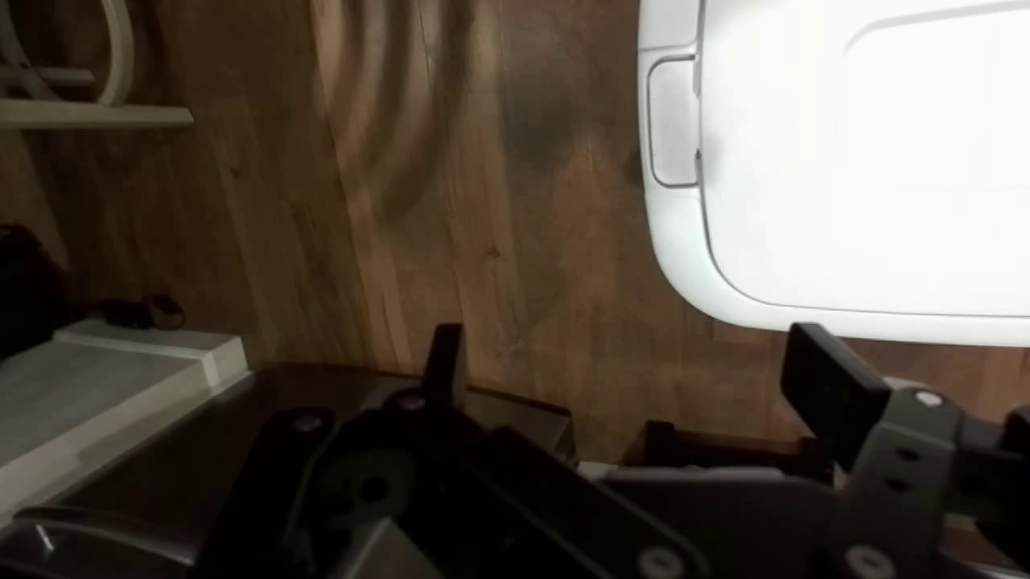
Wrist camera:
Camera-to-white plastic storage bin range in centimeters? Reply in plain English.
The white plastic storage bin lies at roughly 37.2 cm from the camera.
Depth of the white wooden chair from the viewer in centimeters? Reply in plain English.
Relative to the camera, the white wooden chair sits at a depth of 106.4 cm.
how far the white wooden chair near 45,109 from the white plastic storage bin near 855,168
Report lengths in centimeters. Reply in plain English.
The distance from the white wooden chair near 45,109 to the white plastic storage bin near 855,168 is 129.3 cm.
